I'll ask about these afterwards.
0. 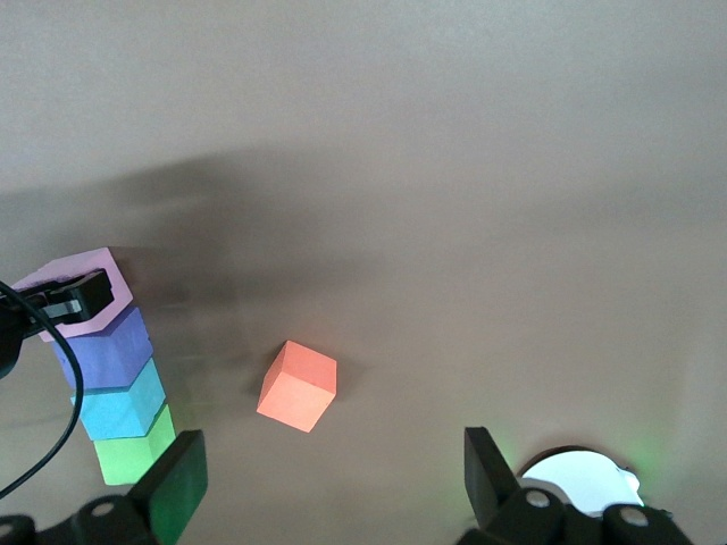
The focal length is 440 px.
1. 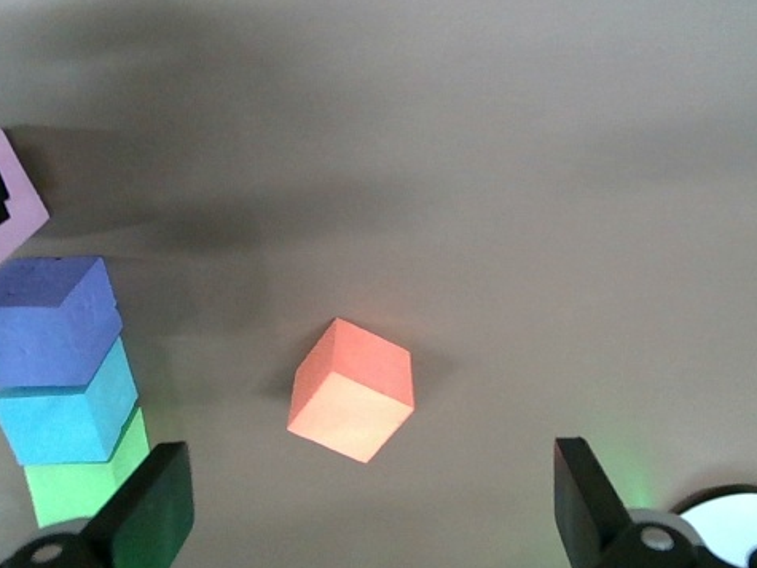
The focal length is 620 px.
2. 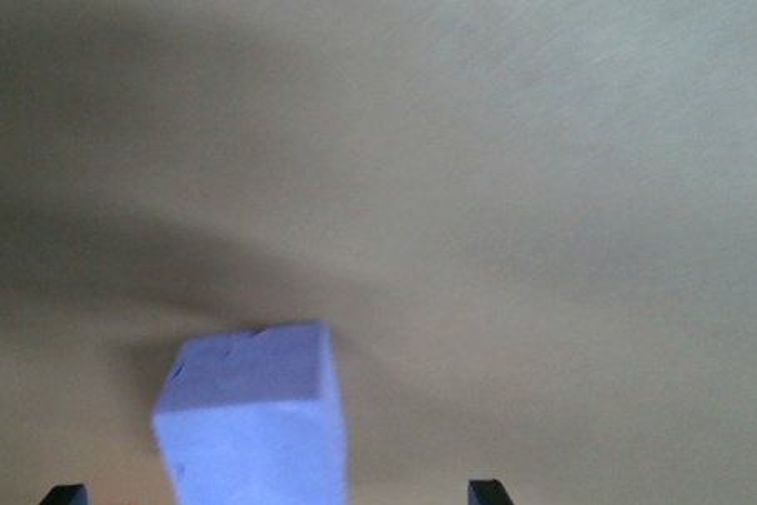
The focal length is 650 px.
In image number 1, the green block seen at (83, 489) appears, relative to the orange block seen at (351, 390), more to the left.
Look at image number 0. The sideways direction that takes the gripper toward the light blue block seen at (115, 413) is left.
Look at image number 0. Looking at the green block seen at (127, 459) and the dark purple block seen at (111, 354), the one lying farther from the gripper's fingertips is the green block.
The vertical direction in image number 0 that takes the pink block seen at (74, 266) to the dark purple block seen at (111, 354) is down.
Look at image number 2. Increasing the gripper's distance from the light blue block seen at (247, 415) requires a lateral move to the right.
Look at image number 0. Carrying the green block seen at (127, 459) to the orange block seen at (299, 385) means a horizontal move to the right in the frame.
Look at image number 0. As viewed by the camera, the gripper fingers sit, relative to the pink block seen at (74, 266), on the right.
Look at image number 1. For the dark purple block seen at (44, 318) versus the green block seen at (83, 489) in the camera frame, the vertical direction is up.
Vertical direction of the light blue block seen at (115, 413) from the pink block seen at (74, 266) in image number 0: down
